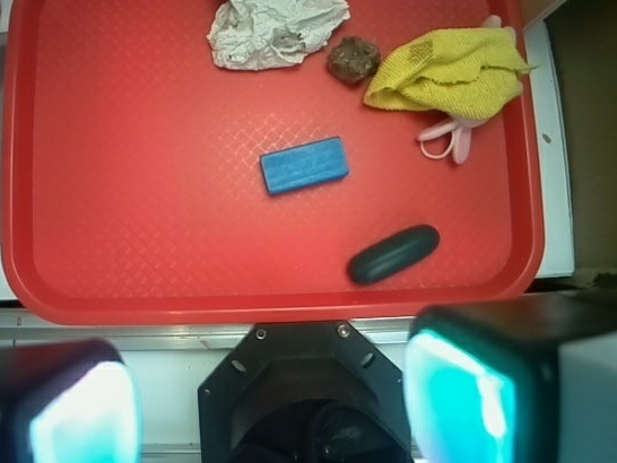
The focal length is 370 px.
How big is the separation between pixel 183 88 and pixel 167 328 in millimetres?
190

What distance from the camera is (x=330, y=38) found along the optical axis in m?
0.301

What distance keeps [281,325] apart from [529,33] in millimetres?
322

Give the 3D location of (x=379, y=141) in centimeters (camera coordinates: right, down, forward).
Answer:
(5.7, -7.2, 30.4)

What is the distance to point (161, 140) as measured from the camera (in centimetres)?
28.2

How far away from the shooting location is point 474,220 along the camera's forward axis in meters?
0.309

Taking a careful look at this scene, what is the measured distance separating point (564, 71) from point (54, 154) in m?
0.425

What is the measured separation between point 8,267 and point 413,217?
31.5cm

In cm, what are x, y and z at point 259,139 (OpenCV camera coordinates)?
(-3.8, -7.3, 29.2)

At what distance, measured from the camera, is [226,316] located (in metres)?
0.269

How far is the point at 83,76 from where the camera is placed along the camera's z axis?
0.277m

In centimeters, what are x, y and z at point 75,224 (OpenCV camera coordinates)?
(-18.1, -0.6, 27.2)

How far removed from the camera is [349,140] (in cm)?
30.1

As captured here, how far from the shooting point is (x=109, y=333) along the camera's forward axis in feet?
0.903

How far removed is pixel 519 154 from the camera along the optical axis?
303 mm

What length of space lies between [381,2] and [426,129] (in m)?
0.113

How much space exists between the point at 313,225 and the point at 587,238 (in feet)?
0.742

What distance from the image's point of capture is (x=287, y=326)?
0.908 feet
